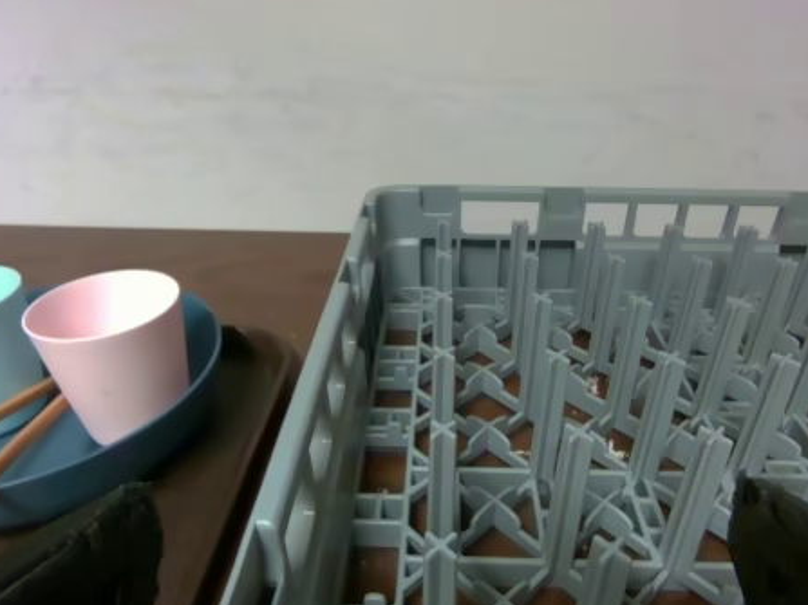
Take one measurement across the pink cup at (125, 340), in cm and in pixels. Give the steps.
Actual size ≈ 7.1 cm
Edges: (56, 382), (181, 307)
Size in the image = √((181 - 56)² + (382 - 307)²) = 146 px
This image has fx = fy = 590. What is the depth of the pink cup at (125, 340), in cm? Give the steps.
Depth = focal length · actual size / size in the image = 590 · 7.1 / 146 = 28.7 cm
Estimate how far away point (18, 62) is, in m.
0.546
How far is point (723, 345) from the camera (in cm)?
33.8
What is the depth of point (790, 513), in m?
0.080
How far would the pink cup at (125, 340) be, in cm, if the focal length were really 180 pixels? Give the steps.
Depth = focal length · actual size / size in the image = 180 · 7.1 / 146 = 8.8 cm
